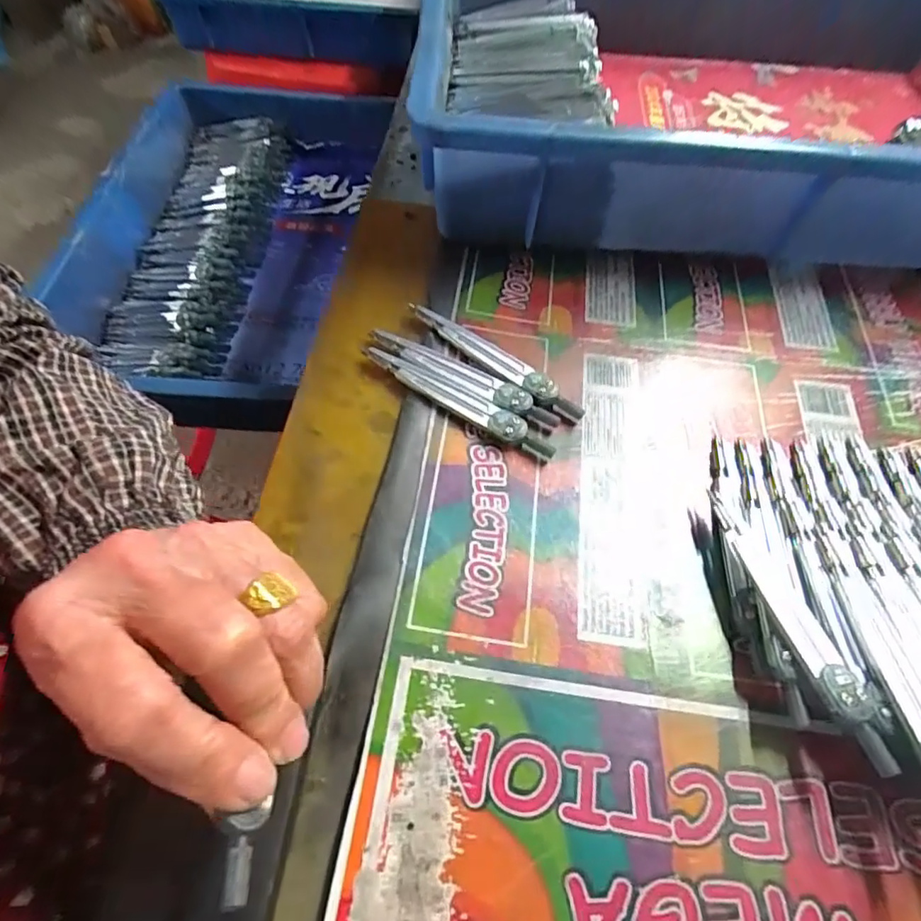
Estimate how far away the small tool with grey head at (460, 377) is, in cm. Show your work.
Opposite edges: (374, 330), (560, 424)
Actual size across the line of sight ≈ 10.6 cm
Size in pixels = √((560 − 374)² + (424 − 330)²) = 208 px
Focal length ≈ 530 px
Distance from the camera = focal length × actual size ÷ size in pixels = 530 × 10.6 ÷ 208 = 27.0 cm
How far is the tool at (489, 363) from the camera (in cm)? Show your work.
Opposite edges: (411, 306), (583, 416)
Actual size across the line of sight ≈ 10.7 cm
Size in pixels = √((583 − 411)² + (416 − 306)²) = 204 px
Distance from the camera = focal length × actual size ÷ size in pixels = 530 × 10.7 ÷ 204 = 27.8 cm
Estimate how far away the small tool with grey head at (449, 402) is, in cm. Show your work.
Opposite edges: (364, 353), (555, 451)
Actual size across the line of sight ≈ 10.7 cm
Size in pixels = √((555 − 364)² + (451 − 353)²) = 215 px
Distance from the camera = focal length × actual size ÷ size in pixels = 530 × 10.7 ÷ 215 = 26.4 cm
